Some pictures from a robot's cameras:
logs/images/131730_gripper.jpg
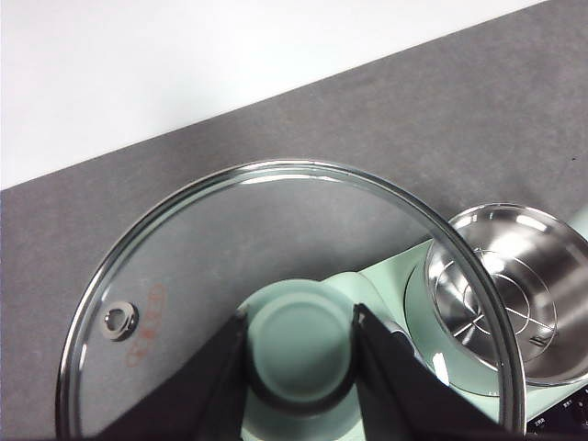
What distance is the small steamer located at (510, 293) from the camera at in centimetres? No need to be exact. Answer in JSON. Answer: {"value_cm": 40}
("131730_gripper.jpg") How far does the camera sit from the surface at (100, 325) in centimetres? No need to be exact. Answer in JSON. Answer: {"value_cm": 14}
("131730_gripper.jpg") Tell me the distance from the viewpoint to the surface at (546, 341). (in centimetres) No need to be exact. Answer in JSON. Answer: {"value_cm": 38}
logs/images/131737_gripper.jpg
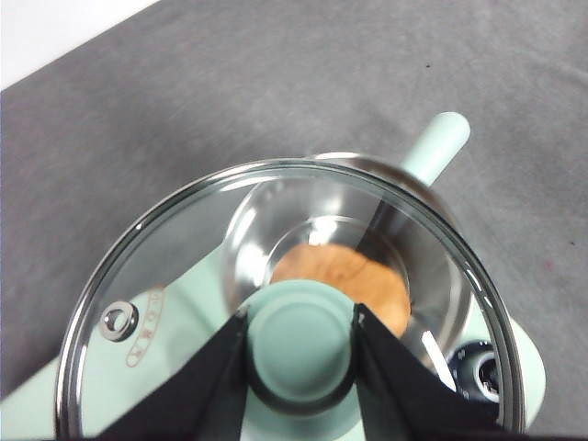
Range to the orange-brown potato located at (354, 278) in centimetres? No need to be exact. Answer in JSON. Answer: {"value_cm": 18}
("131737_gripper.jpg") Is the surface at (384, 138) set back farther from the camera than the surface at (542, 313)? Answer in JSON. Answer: {"value": true}
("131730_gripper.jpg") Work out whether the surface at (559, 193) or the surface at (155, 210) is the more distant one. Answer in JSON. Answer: {"value": "surface at (559, 193)"}
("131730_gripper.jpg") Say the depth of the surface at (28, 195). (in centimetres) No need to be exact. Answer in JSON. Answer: {"value_cm": 54}
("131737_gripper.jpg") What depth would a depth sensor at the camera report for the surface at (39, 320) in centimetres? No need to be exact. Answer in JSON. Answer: {"value_cm": 37}
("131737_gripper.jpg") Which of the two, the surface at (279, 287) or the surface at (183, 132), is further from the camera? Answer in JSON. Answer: {"value": "surface at (183, 132)"}
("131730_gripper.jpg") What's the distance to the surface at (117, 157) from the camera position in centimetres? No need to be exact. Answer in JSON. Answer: {"value_cm": 57}
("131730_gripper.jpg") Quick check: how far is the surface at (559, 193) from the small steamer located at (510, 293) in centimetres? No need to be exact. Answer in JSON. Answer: {"value_cm": 24}
